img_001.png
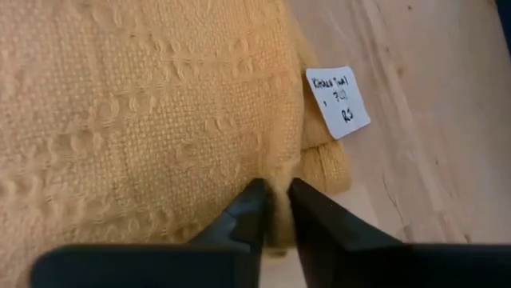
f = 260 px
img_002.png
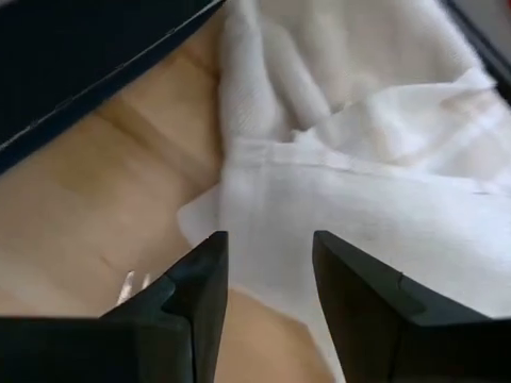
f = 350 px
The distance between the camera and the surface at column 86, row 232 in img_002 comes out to 13 centimetres.
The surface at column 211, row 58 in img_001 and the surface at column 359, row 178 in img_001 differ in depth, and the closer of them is the surface at column 211, row 58 in img_001.
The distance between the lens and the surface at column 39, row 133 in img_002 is 13 centimetres.
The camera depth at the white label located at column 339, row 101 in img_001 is 14 centimetres.
